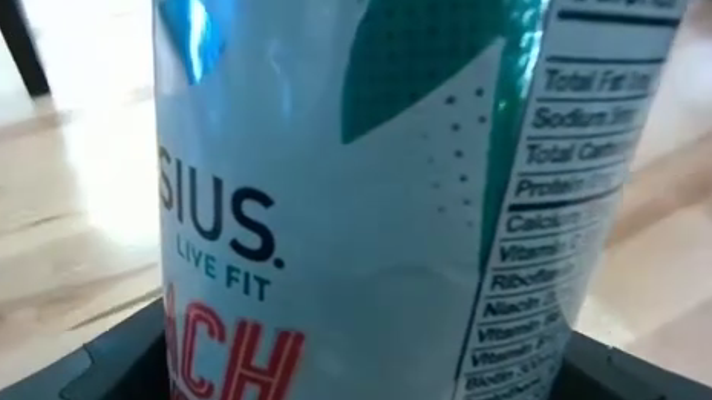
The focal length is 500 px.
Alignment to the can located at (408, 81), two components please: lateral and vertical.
right: 2mm, up: 52mm
